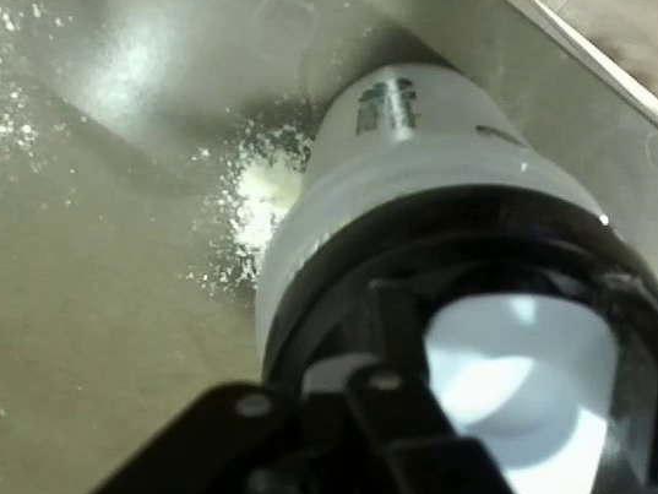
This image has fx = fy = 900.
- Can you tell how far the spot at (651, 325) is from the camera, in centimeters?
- 14.8 centimeters.
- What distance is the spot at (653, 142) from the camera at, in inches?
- 12.9 inches.
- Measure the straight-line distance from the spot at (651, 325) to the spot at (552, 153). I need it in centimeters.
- 19.0 centimeters.
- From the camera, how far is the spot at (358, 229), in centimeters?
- 18.3 centimeters.
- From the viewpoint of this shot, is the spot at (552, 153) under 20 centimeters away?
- No.
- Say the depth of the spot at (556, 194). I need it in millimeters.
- 197 millimeters.
